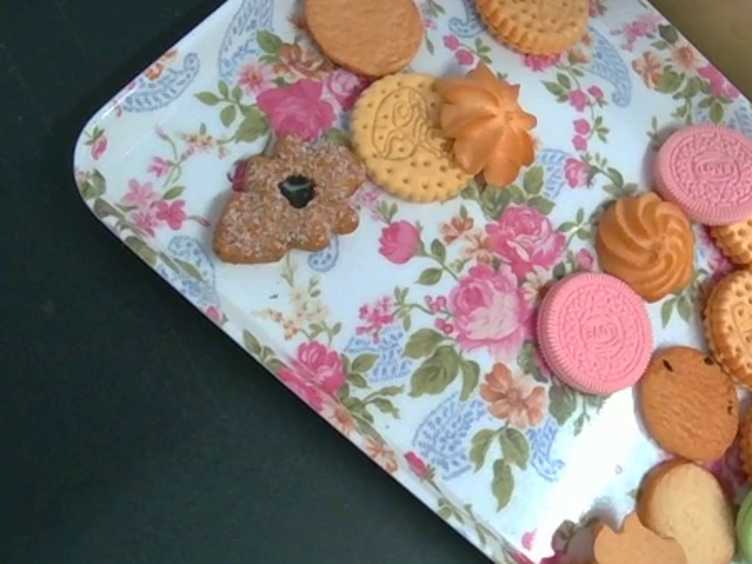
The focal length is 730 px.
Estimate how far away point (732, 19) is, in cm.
27.8
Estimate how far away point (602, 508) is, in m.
0.254
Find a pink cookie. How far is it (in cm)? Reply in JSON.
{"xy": [592, 322], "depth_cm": 26.0}
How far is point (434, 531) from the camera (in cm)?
23.6
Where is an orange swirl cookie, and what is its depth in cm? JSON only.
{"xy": [646, 232], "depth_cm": 27.0}
